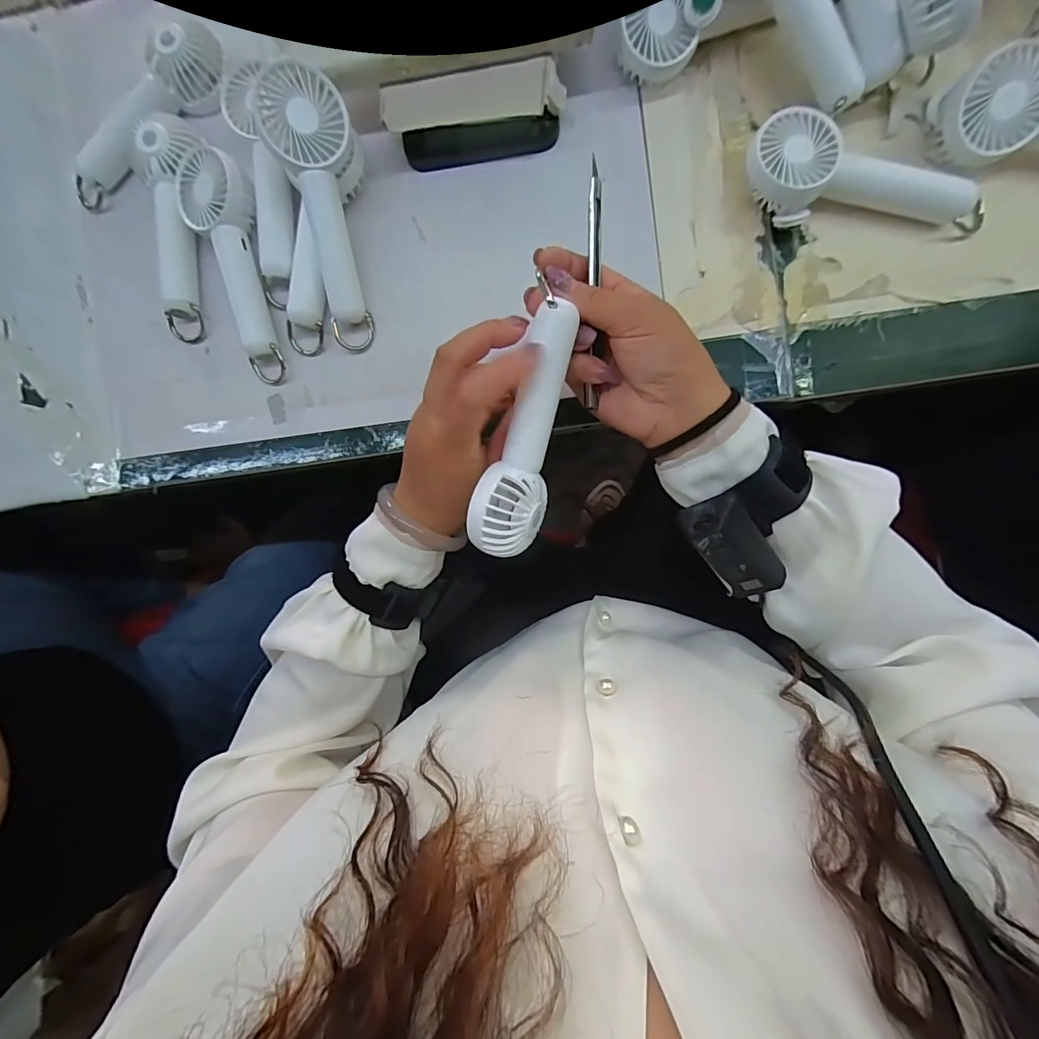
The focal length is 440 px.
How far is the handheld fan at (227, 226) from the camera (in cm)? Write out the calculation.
Edges: (215, 147), (261, 380)
Real span ≈ 18.1 cm
Span in the image = sqrt((261 - 215)^2 + (380 - 147)^2) = 237 px
Distance from the camera = focal length * real span / span in the image = 440 * 18.1 / 237 = 33.6 cm
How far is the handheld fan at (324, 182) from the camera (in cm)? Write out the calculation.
Edges: (265, 65), (370, 346)
Real span ≈ 21.5 cm
Span in the image = sqrt((370 - 265)^2 + (346 - 65)^2) = 300 px
Distance from the camera = focal length * real span / span in the image = 440 * 21.5 / 300 = 31.5 cm
